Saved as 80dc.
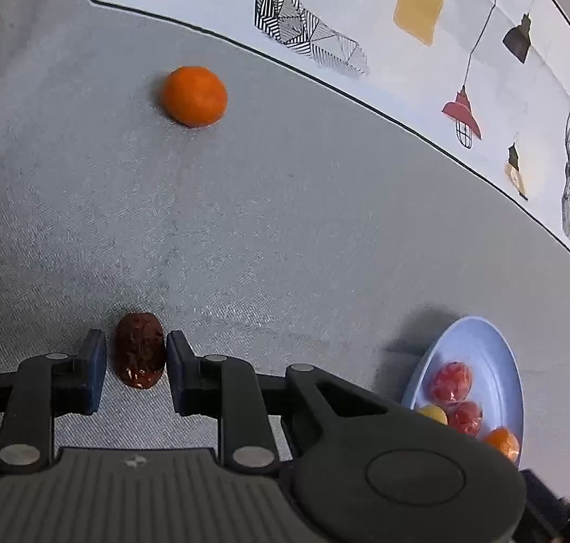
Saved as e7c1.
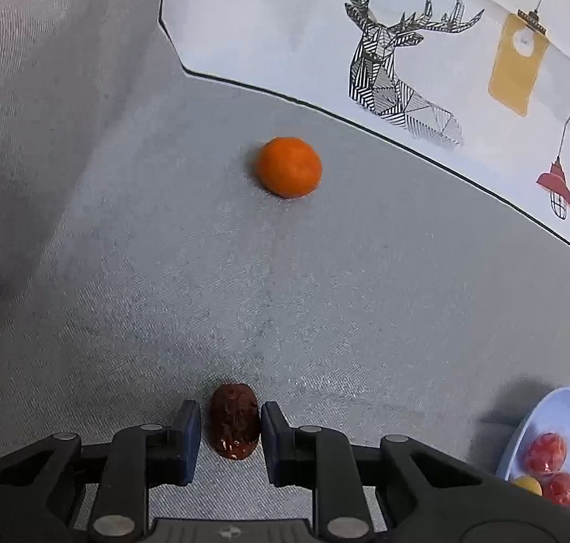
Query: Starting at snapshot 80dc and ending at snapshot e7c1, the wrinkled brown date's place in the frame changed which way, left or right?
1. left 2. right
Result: 2
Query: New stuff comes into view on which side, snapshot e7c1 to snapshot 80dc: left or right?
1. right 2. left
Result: 1
